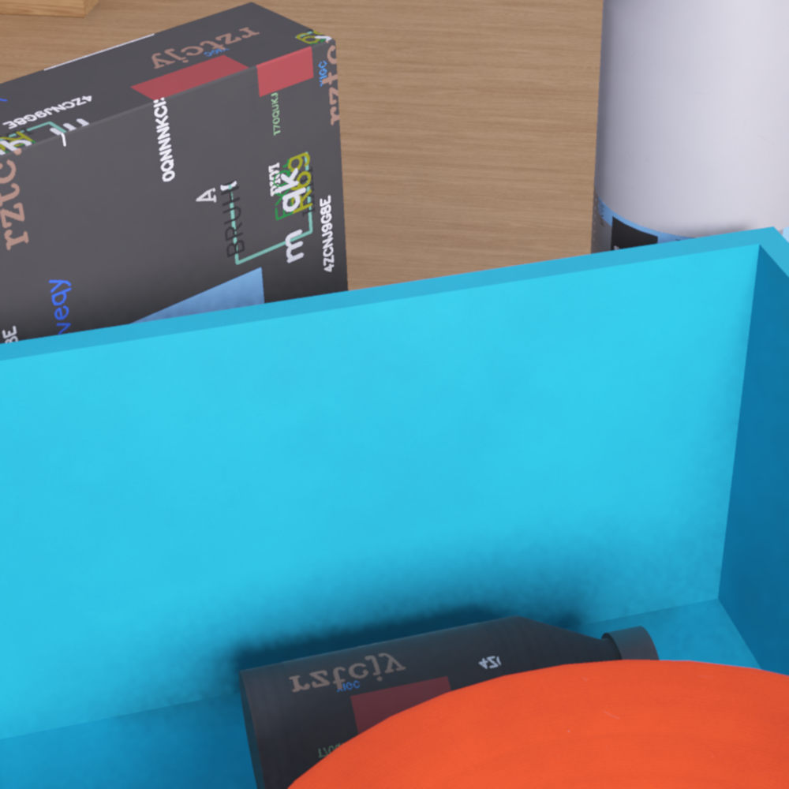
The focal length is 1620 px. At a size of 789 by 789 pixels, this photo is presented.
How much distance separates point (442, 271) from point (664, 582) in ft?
5.16

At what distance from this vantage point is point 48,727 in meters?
0.61

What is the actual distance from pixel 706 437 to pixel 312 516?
0.502 feet

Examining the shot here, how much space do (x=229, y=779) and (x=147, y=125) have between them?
0.24 meters

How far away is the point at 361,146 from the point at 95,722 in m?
1.98

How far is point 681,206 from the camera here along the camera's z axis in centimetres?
59.8

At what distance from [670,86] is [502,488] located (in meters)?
0.16

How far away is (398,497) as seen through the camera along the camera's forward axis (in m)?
0.59

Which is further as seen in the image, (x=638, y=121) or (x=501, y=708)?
(x=638, y=121)

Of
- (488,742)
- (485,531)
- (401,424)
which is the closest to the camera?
(488,742)

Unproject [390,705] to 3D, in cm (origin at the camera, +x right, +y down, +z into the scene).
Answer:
(-0.1, 10.4, 54.3)

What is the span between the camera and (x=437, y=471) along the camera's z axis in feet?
1.94

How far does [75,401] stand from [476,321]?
13.9 cm

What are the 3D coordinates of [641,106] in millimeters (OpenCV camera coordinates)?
(89, -105, 587)

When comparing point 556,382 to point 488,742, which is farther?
point 556,382

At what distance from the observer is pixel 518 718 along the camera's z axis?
0.47 m

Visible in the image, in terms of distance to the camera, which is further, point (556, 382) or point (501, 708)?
point (556, 382)

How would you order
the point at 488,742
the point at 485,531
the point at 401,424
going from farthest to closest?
1. the point at 485,531
2. the point at 401,424
3. the point at 488,742

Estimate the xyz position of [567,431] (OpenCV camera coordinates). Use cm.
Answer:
(6.4, 1.4, 59.5)

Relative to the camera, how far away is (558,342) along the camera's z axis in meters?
0.57

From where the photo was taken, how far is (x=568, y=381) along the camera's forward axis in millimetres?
583

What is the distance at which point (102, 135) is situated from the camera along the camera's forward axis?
59.2cm

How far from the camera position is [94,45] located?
2882 millimetres
